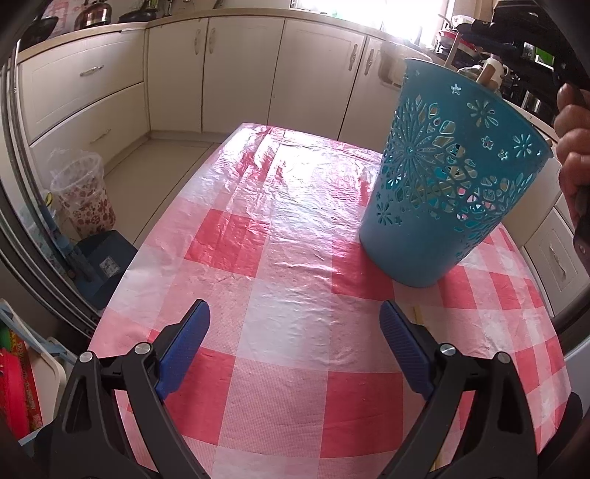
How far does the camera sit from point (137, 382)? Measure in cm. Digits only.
4.8
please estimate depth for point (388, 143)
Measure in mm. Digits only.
148
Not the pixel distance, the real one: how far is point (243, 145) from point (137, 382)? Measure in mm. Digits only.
281
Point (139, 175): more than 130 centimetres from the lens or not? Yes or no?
no
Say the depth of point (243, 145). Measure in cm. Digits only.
27.3
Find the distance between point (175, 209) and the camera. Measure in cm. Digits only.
17.7
